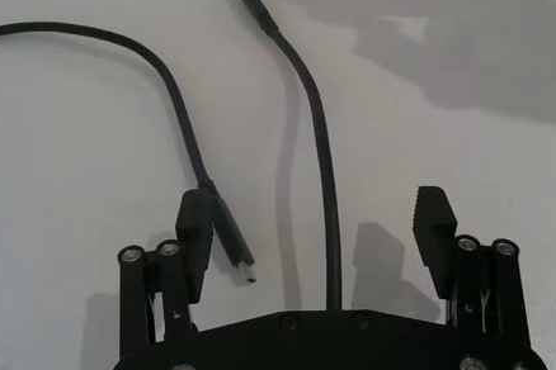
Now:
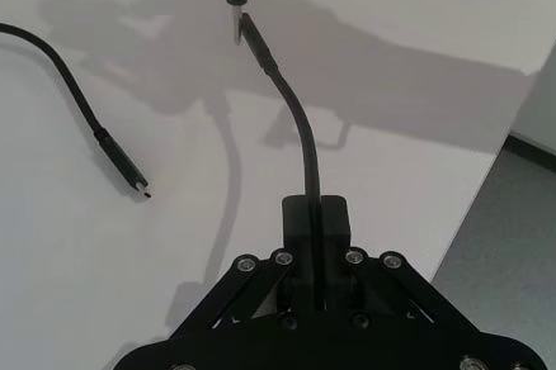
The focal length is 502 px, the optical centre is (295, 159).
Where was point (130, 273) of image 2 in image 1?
hidden
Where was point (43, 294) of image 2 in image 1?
hidden
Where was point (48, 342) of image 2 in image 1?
out of view
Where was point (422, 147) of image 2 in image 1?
out of view
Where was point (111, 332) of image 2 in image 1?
out of view
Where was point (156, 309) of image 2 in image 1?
out of view
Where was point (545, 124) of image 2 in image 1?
out of view
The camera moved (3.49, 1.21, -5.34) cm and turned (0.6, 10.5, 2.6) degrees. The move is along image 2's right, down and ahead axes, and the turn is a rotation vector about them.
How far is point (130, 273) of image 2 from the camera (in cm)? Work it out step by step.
In image 1: hidden, so can't triangulate
Estimated depth ≈ 22.0 cm
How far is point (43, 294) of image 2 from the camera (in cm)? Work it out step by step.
In image 1: hidden, so can't triangulate
Estimated depth ≈ 20.8 cm
